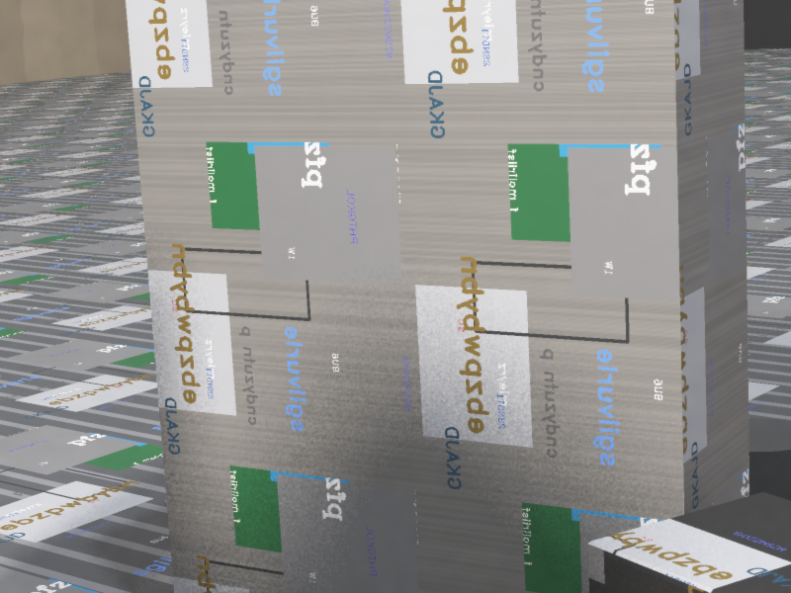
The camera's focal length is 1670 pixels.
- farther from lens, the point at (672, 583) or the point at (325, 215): the point at (325, 215)
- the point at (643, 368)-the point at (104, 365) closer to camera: the point at (643, 368)
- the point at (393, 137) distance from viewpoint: 50.7 centimeters
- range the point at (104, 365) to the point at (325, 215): 54.9 centimeters
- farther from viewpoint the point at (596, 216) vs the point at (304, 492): the point at (304, 492)
